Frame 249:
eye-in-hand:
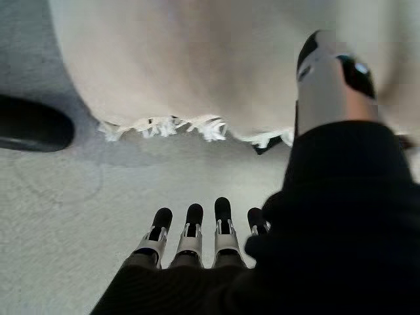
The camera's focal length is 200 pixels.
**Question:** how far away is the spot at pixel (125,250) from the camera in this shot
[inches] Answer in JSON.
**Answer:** {"answer_in": 12.7}

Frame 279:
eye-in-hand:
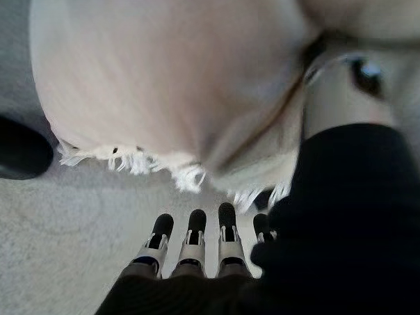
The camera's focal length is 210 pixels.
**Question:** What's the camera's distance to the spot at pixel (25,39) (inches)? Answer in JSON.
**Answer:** {"answer_in": 9.2}

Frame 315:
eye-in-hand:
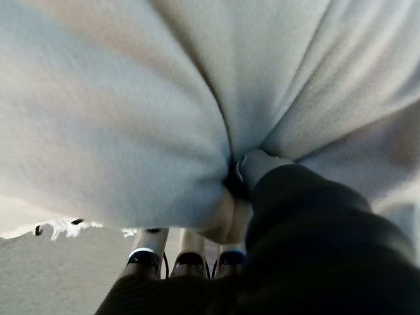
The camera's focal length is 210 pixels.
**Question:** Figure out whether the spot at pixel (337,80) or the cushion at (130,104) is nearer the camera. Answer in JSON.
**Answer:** {"answer": "cushion at (130,104)"}

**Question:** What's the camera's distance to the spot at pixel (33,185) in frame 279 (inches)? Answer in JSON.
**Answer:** {"answer_in": 9.7}

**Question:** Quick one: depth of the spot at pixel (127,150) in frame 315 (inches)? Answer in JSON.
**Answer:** {"answer_in": 2.6}

